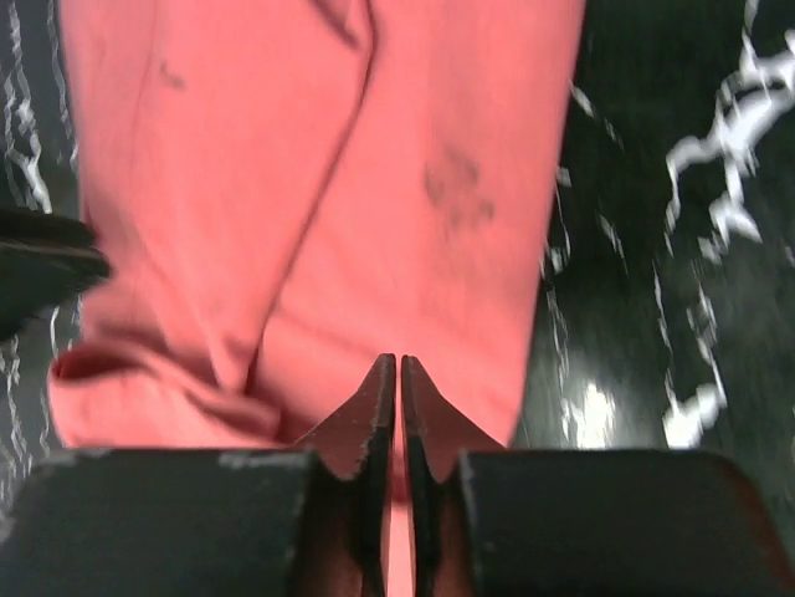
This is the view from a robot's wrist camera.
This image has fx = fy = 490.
Question: In this image, is the pink cloth seen at column 318, row 177 less than 3.2 cm from the tips of the fingers? (Y/N)
Answer: N

